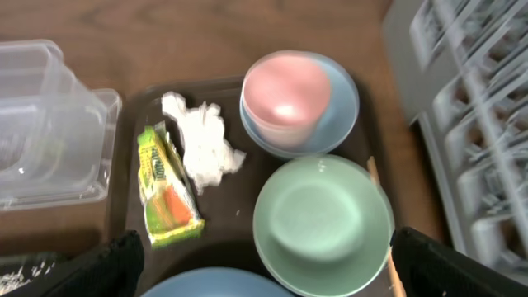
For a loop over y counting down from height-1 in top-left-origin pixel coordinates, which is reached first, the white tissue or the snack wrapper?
the snack wrapper
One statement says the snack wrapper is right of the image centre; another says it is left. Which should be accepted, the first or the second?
the second
